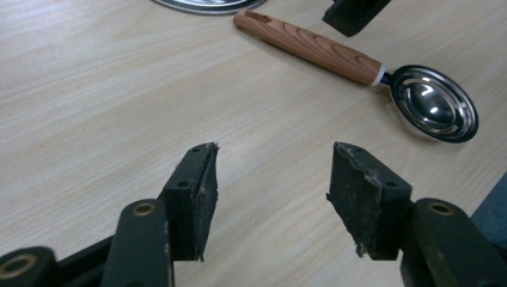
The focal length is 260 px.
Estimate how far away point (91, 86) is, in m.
0.17
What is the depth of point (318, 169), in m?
0.17
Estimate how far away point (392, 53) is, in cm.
24.3
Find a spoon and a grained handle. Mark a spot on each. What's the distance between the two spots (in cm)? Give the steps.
Spoon: at (433, 103), depth ≈ 21.0 cm
Grained handle: at (310, 46), depth ≈ 20.3 cm
Difference across the image ≈ 11.1 cm
Depth difference = 21.0 - 20.3 = 0.7 cm
Distance = √(difference across the image² + depth difference²) = √(11.1² + 0.7²) = 11.1 cm
